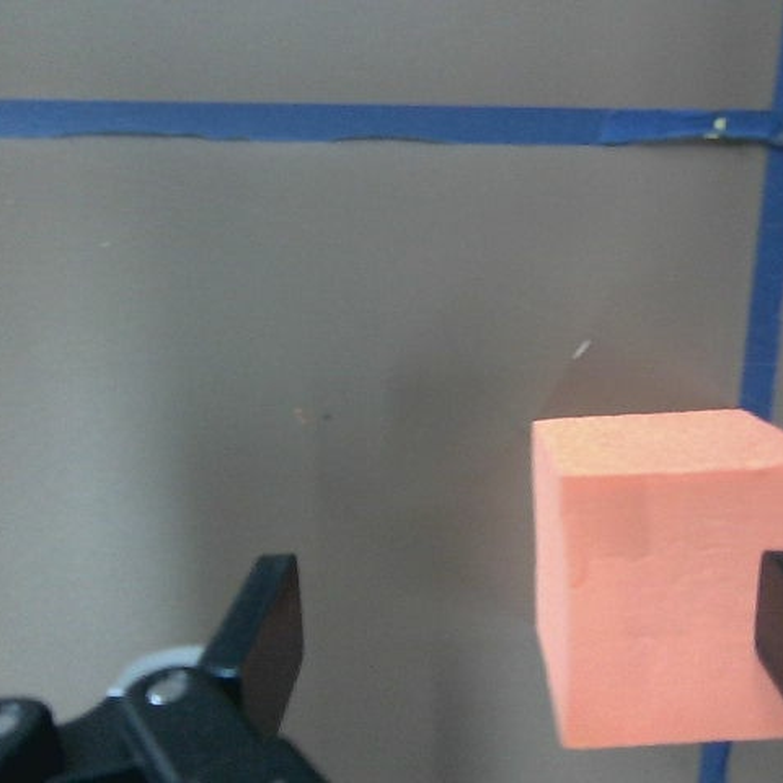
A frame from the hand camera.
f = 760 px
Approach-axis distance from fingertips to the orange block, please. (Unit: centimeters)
0.6 cm
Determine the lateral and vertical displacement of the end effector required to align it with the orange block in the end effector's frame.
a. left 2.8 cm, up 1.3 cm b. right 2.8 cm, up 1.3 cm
b. right 2.8 cm, up 1.3 cm
